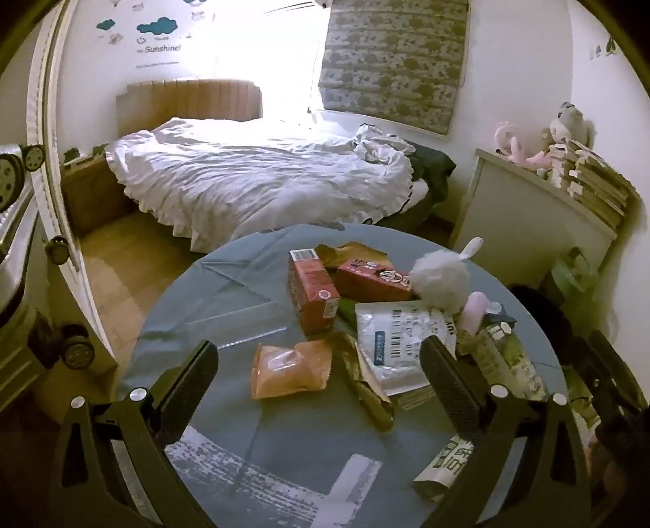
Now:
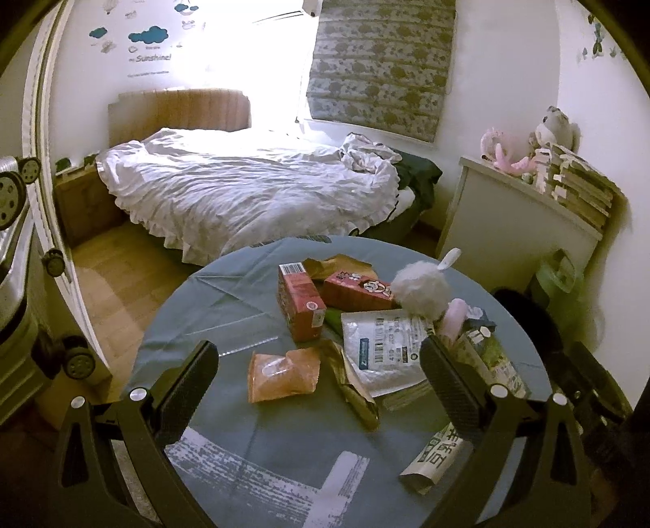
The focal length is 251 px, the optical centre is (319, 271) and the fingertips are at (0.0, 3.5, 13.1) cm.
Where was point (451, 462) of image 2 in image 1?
[463, 466]
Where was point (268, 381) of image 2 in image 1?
[274, 375]
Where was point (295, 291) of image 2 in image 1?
[306, 278]
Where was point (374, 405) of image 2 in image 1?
[389, 405]
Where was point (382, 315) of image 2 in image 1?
[399, 307]
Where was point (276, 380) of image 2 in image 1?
[282, 374]
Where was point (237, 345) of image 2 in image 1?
[241, 335]
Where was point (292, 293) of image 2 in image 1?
[303, 280]
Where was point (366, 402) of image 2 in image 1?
[381, 401]
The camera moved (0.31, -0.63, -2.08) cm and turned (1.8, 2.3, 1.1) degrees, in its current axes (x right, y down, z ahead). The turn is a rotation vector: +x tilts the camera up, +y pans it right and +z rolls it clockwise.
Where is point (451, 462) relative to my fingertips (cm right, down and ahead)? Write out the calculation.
In image 1: (463, 466)
Lens distortion: too large to triangulate
Estimated depth ≈ 14.5 cm
Right of the camera ≈ 11.2 cm
Down from the camera ≈ 16.2 cm
From the fingertips = (right, down, depth) - fingertips = (11.2, 16.2, 14.5) - (0.0, 3.5, 13.1) = (11.2, 12.7, 1.4) cm
Between the fingers? no
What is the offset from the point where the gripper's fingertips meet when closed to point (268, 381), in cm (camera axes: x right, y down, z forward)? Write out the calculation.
In image 1: (274, 375)
Lens distortion: small
Without the rotation = (274, 375) rotated by (-1.8, -2.3, -1.1) degrees = (265, 386)
Parallax in y = 386 - 381 = 5 px, too small to triangulate
Estimated depth ≈ 20.4 cm
Right of the camera ≈ -4.6 cm
Down from the camera ≈ 9.7 cm
From the fingertips = (right, down, depth) - fingertips = (-4.6, 9.7, 20.4) - (0.0, 3.5, 13.1) = (-4.6, 6.2, 7.3) cm
Between the fingers? no
